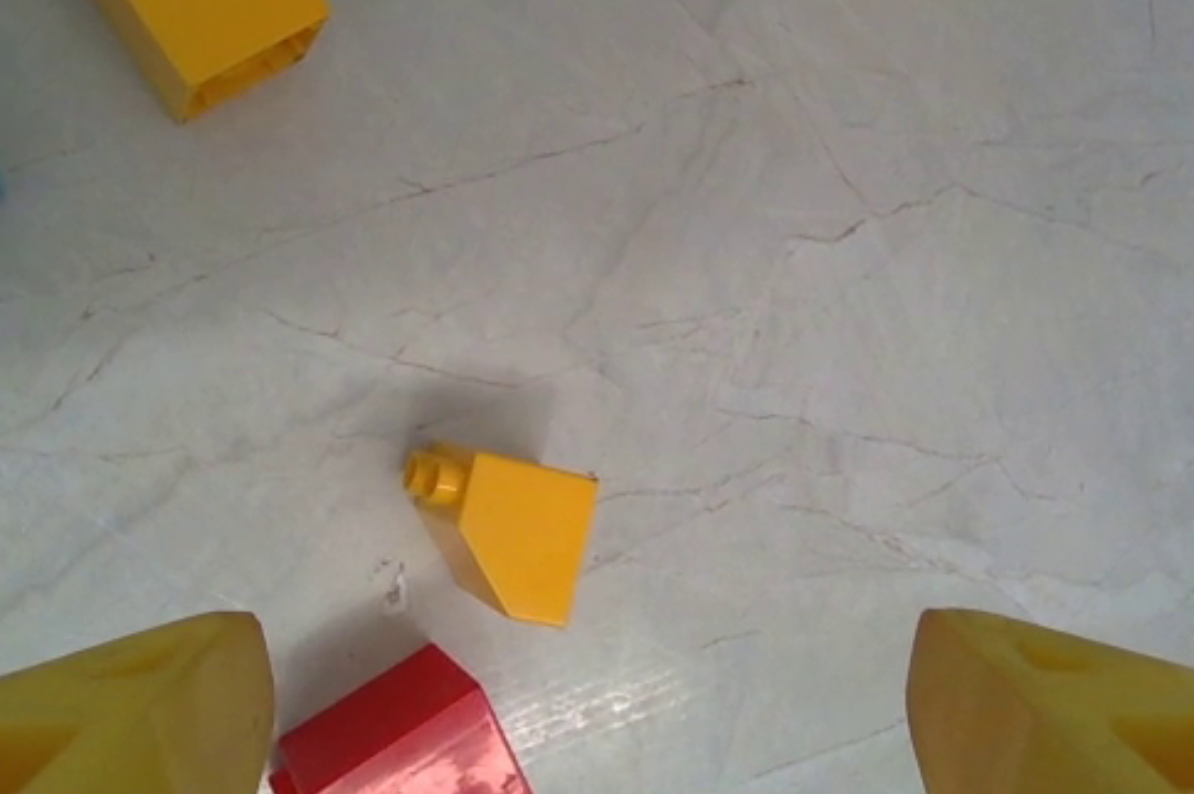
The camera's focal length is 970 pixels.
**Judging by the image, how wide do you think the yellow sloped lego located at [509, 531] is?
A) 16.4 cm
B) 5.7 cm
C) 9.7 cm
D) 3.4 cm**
D) 3.4 cm

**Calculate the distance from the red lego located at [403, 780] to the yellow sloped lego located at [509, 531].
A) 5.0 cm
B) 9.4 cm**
A) 5.0 cm

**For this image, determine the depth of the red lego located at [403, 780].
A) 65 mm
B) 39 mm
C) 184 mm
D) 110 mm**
C) 184 mm

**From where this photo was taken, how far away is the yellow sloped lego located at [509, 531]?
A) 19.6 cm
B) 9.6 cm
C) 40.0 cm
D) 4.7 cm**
A) 19.6 cm

